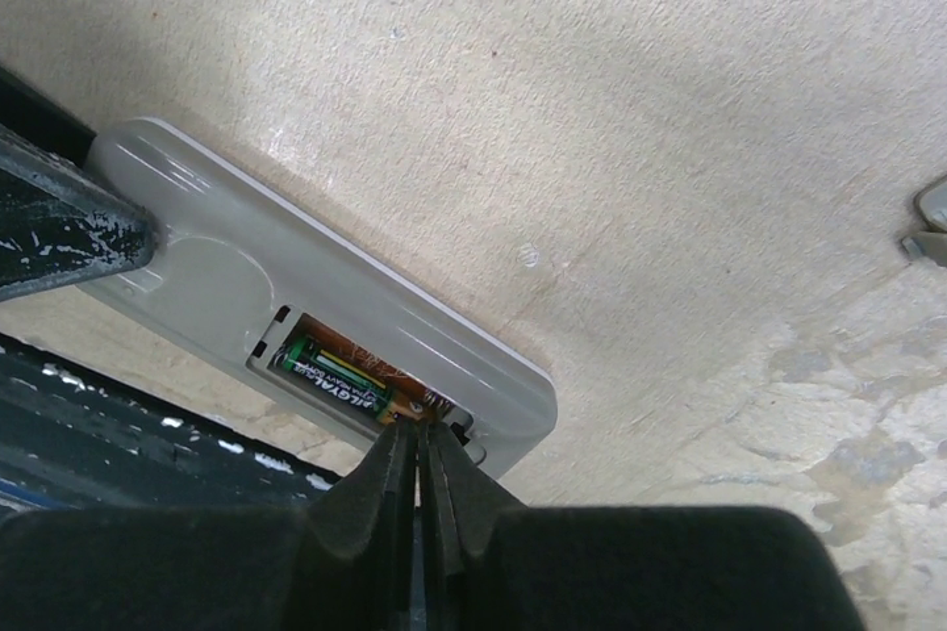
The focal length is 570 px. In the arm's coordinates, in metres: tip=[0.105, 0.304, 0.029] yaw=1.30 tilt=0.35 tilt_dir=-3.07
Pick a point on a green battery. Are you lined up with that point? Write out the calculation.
Green battery: at (362, 393)
Spot straight below the gripper: (427, 379)
Error right in the image ~ -0.014 m
Error up in the image ~ 0.009 m, ignoring height (the point only appears below the landing spot because of the viewpoint)
Image right, in the arm's axes = (cos(yaw), sin(yaw)) = (cos(1.30), sin(1.30)) = (0.267, 0.964)
Image up, in the arm's axes = (-sin(yaw), cos(yaw)) = (-0.964, 0.267)
Move = error right * image right + error up * image up = -0.014 * (0.267, 0.964) + 0.009 * (-0.964, 0.267) = (-0.012, -0.011) m
New position = tip + move = (0.105, 0.304) + (-0.012, -0.011) = (0.093, 0.293) m
Length of the move = sqrt((-0.012)**2 + (-0.011)**2) = 0.016 m
Lined up (within 0.02 m)? 0.016 < 0.02, so yes
